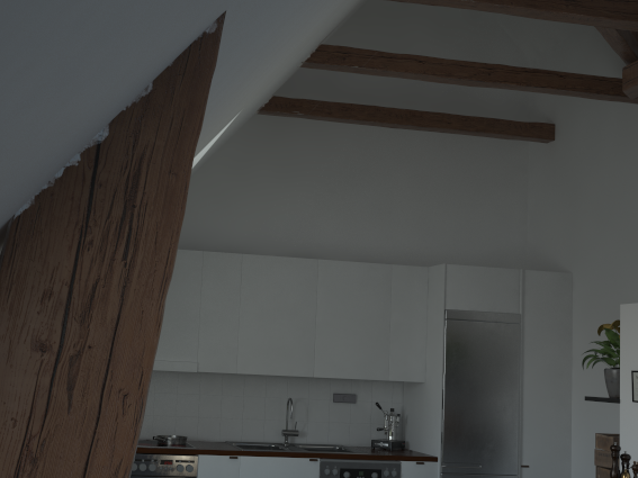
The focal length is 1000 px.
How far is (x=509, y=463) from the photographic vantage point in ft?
25.0

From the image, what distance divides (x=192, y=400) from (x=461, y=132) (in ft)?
10.1

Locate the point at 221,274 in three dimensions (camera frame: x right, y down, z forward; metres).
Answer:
(-0.74, 0.27, 7.49)

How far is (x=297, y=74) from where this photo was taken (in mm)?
8324

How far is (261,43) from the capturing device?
1722 millimetres

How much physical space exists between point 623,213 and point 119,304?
6917 millimetres

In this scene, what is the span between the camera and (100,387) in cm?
86

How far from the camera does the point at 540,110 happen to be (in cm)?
868

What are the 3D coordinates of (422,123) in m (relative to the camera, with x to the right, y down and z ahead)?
(0.82, -0.93, 8.10)

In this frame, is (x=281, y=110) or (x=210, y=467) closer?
(x=210, y=467)

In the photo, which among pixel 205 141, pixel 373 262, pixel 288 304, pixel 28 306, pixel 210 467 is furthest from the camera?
pixel 373 262

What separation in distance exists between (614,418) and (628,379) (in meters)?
1.36

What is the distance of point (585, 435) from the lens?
25.0 feet

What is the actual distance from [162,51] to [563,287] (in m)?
7.44

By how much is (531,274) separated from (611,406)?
1.16 m

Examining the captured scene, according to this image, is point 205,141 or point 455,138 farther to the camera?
point 455,138

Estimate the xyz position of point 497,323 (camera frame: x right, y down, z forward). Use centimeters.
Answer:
(135, 64, 772)

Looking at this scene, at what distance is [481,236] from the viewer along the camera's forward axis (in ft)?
28.3

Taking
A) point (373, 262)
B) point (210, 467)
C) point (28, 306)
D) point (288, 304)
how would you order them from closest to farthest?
point (28, 306) < point (210, 467) < point (288, 304) < point (373, 262)

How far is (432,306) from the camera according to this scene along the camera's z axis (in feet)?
25.6

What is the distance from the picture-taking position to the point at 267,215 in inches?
320

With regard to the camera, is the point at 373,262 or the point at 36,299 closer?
the point at 36,299

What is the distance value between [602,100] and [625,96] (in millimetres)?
662
